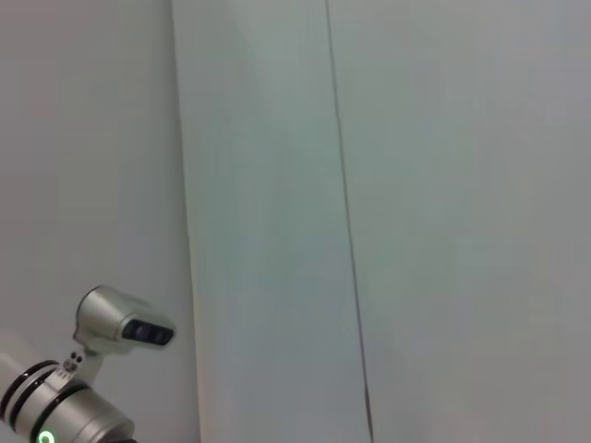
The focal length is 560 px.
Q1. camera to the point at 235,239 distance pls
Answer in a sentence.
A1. The point at 235,239 is at a depth of 77.6 cm.

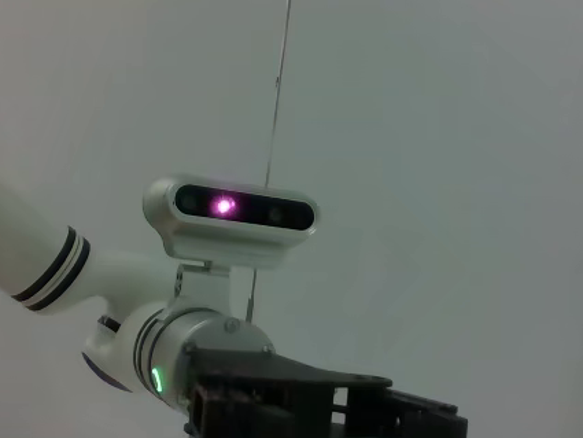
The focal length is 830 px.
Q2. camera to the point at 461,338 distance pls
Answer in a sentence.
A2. The point at 461,338 is at a depth of 74.6 cm.

